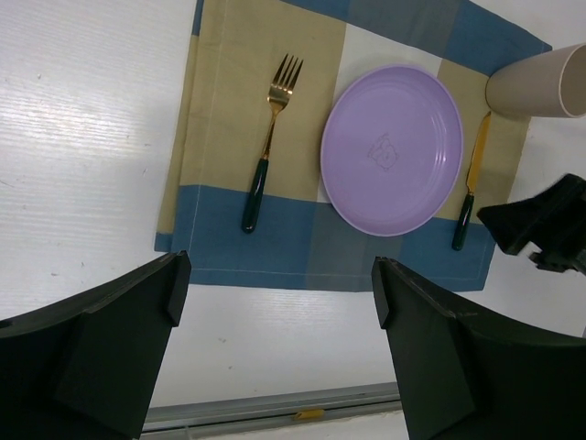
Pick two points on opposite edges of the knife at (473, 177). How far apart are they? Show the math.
Actual size: about 19.4 cm
Endpoints: (457, 249), (488, 112)
Size in the image = sqrt((488 - 457)^2 + (249 - 112)^2) = 140 px
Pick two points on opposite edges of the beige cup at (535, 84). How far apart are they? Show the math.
Actual size: about 6.9 cm
Endpoints: (535, 56), (535, 116)
Size in the image = 116 - 56 = 60 px
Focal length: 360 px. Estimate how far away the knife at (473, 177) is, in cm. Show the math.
Distance from the camera = focal length * actual size / size in the image = 360 * 19.4 / 140 = 49.9 cm
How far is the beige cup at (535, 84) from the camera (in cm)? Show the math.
Distance from the camera = focal length * actual size / size in the image = 360 * 6.9 / 60 = 41.4 cm
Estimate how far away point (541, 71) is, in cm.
40.2
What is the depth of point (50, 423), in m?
0.075
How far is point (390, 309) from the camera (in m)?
0.131
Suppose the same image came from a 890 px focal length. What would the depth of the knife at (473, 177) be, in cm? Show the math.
Distance from the camera = focal length * actual size / size in the image = 890 * 19.4 / 140 = 123.3 cm
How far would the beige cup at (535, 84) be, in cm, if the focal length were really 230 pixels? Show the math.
Distance from the camera = focal length * actual size / size in the image = 230 * 6.9 / 60 = 26.4 cm
